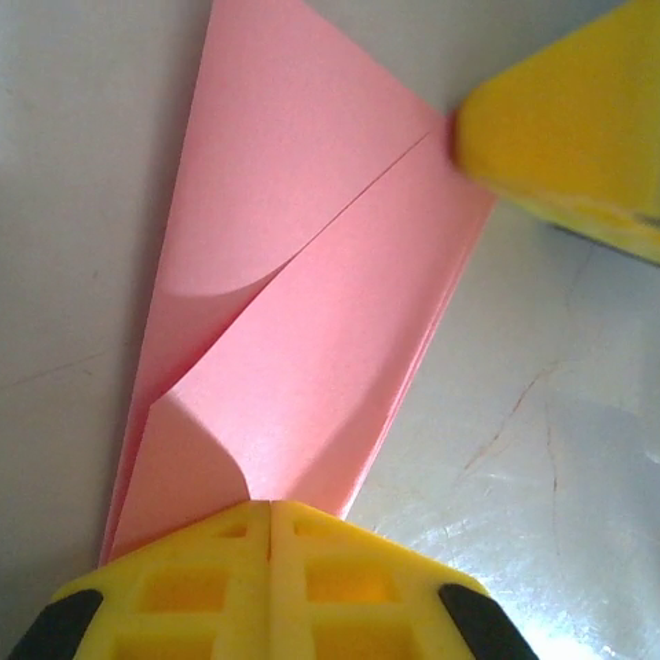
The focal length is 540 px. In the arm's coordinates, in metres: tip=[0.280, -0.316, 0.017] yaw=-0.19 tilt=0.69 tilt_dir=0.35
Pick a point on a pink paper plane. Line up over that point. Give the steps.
Pink paper plane: at (301, 316)
Where the gripper would land: (261, 524)
Offset right in the picture ≈ 0.008 m
Offset up in the picture ≈ 0.036 m
Picture right, in the arm's axes = (cos(yaw), sin(yaw)) = (cos(-0.19), sin(-0.19)) = (0.982, -0.189)
Picture up, in the arm's axes = (-sin(yaw), cos(yaw)) = (0.189, 0.982)
Move = offset right * picture right + offset up * picture up = 0.008 * (0.982, -0.189) + 0.036 * (0.189, 0.982) = (0.015, 0.034) m
Goal = tip + move = (0.280, -0.316) + (0.015, 0.034) = (0.295, -0.282) m
Distance to move = sqrt(0.015^2 + 0.034^2) = 0.037 m
Lined up before the move (within 0.02 m)? 0.037 >= 0.02, so no
